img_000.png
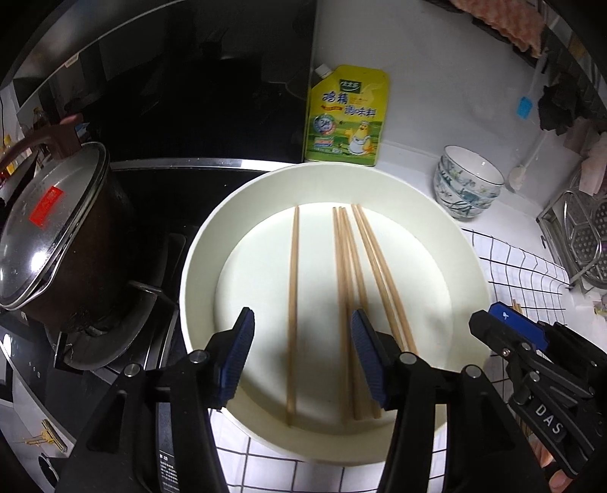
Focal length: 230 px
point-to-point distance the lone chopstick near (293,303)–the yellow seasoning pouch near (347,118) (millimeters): 302
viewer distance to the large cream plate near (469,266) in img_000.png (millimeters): 211
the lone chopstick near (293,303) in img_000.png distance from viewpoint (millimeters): 223
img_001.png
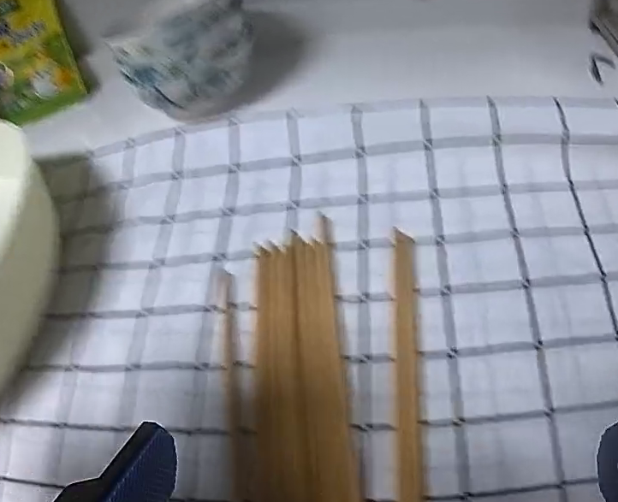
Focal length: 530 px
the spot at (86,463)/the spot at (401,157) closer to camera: spot at (86,463)
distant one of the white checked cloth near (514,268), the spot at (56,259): spot at (56,259)
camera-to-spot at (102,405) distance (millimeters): 292
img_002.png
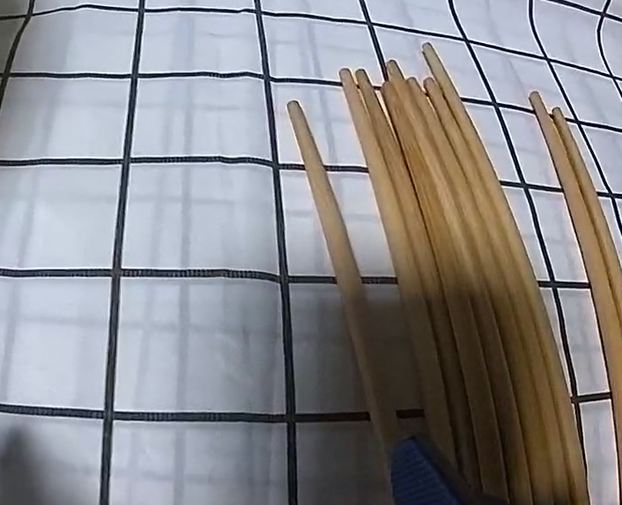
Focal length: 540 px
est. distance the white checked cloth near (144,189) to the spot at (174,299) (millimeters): 37
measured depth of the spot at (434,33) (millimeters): 224
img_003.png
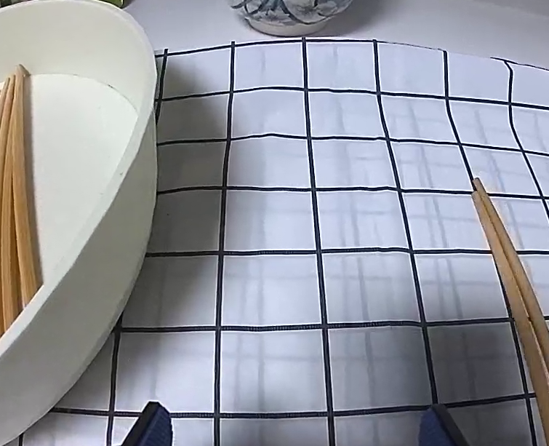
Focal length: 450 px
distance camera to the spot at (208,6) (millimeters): 372
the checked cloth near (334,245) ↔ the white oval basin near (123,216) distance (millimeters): 108
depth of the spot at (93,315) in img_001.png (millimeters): 336
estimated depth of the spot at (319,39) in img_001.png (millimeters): 504
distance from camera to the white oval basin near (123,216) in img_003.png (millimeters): 149
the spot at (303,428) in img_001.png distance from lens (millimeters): 257
